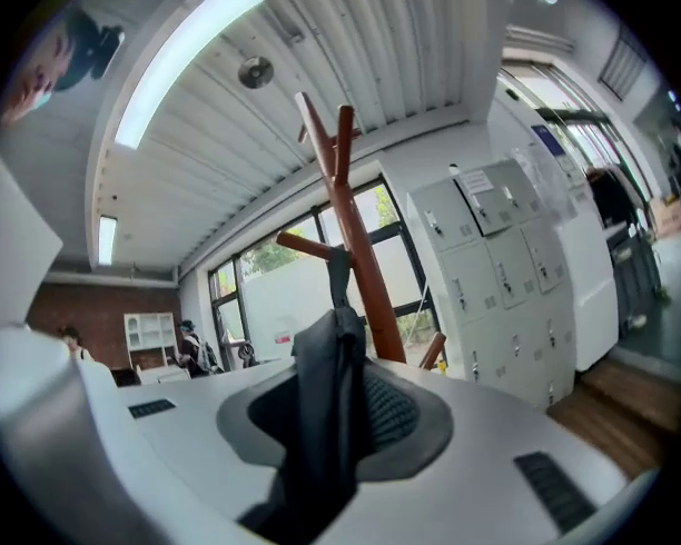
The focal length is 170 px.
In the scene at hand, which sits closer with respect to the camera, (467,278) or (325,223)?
(467,278)

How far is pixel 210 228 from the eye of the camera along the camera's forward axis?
2228 mm

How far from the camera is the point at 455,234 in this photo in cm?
89.9

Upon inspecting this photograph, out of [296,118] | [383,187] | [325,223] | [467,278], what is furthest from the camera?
[325,223]

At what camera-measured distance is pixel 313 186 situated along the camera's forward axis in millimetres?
1857

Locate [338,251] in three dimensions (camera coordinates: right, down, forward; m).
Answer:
(-0.002, -0.022, 0.178)

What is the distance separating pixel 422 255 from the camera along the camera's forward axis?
1306mm

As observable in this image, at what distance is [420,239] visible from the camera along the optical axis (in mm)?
1206

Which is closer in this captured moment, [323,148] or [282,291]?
[323,148]

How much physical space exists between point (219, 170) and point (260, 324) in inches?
82.71

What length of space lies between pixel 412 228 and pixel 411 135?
3.717ft

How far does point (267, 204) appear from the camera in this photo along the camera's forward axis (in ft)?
6.41

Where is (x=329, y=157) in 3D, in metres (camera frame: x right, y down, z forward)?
(-0.015, -0.171, 0.220)

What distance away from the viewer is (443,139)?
1.37 m

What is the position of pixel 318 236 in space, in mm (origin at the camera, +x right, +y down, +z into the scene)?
(-272, -457, 2072)

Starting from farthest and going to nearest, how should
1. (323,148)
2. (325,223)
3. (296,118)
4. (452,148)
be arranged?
1. (325,223)
2. (452,148)
3. (296,118)
4. (323,148)

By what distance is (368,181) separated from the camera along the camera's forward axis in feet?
6.38

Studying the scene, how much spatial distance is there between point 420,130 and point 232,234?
110.54 inches

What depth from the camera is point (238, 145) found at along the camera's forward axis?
4.054 ft

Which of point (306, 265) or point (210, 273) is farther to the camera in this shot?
point (210, 273)

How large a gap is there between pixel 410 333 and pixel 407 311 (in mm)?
225

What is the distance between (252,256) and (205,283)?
1.31 meters

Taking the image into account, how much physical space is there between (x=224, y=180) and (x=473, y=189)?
235.4 centimetres
